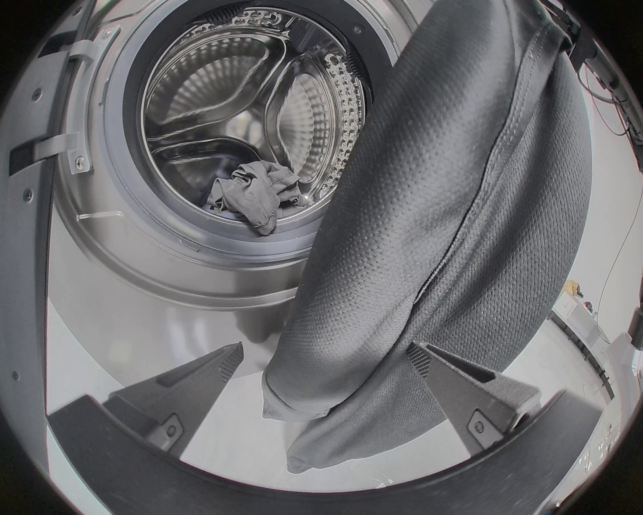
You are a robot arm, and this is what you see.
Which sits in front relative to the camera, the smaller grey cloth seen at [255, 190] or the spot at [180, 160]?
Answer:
the smaller grey cloth seen at [255, 190]
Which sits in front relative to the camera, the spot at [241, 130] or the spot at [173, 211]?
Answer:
the spot at [173, 211]
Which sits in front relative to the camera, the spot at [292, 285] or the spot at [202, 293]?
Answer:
the spot at [202, 293]
